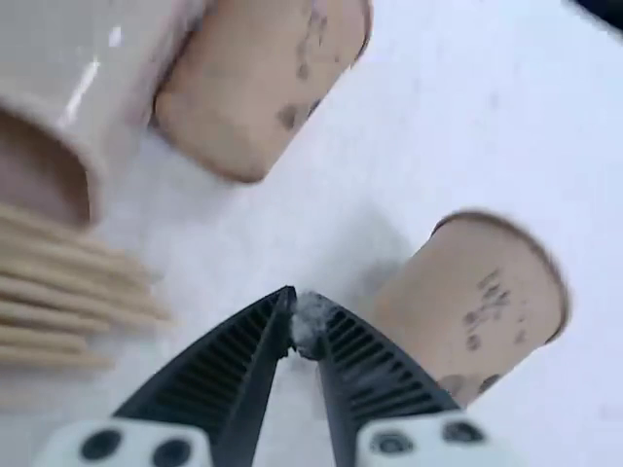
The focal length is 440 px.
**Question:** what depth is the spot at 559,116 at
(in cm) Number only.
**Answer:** 34.5

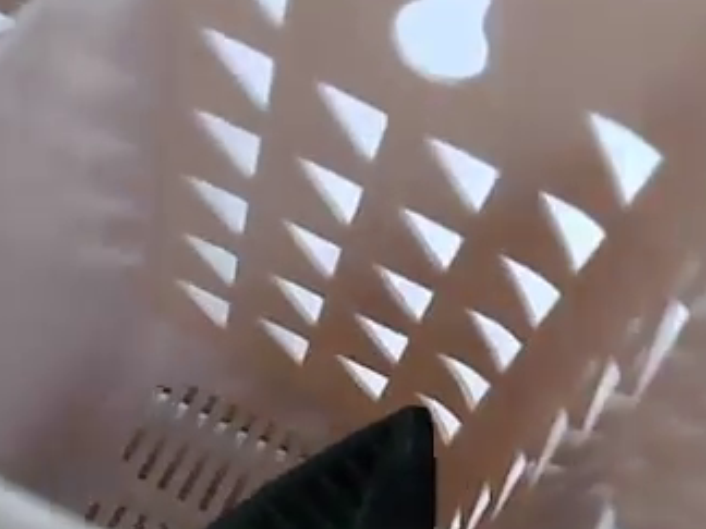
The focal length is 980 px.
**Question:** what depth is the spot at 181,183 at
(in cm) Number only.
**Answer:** 18.3

